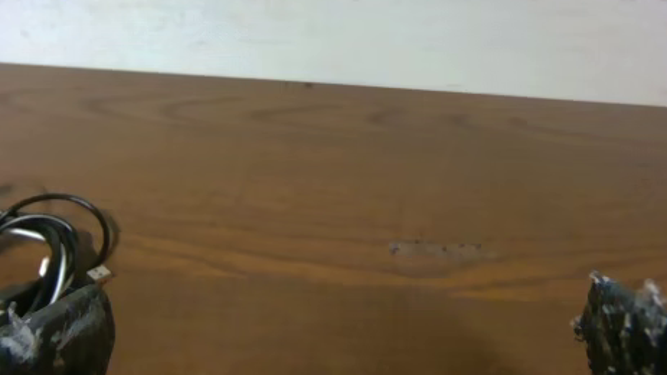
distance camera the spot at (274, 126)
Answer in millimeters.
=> 509
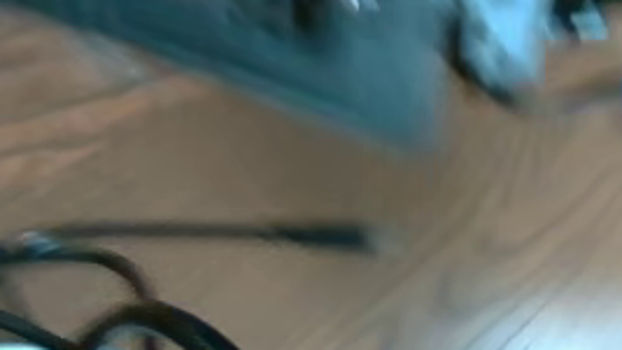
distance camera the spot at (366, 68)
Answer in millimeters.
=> 109
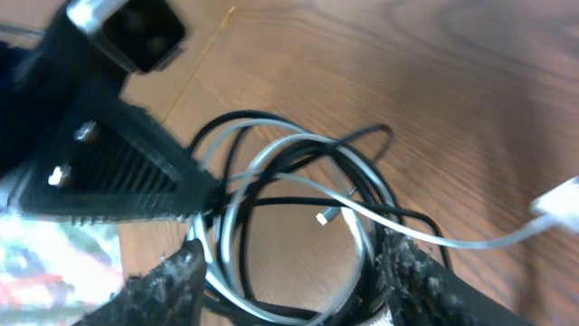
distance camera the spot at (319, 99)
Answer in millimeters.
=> 425
